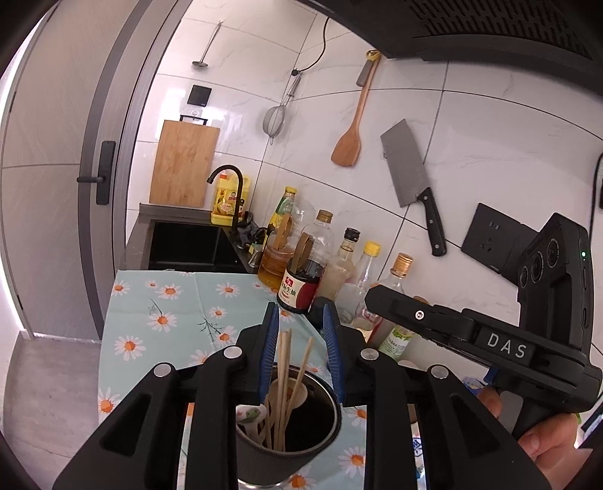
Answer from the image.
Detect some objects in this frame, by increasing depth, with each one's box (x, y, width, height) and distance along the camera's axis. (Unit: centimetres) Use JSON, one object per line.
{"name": "cleaver knife", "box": [381, 120, 66, 137], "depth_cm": 40.8}
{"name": "glass bottle", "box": [334, 241, 47, 85], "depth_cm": 47.7}
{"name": "glass bottle", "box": [315, 228, 45, 72], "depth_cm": 49.6}
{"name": "glass bottle", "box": [277, 210, 57, 104], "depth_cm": 55.4}
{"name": "wooden spatula", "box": [331, 50, 50, 117], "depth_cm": 56.1}
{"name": "glass bottle", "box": [269, 186, 28, 43], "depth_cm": 69.1}
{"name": "wooden cutting board", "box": [149, 120, 71, 88], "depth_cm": 82.1}
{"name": "metal ladle", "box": [263, 73, 39, 70], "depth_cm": 85.2}
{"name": "black sink", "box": [148, 221, 99, 52], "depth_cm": 91.3}
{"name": "yellow plastic jug", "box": [211, 173, 39, 53], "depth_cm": 98.0}

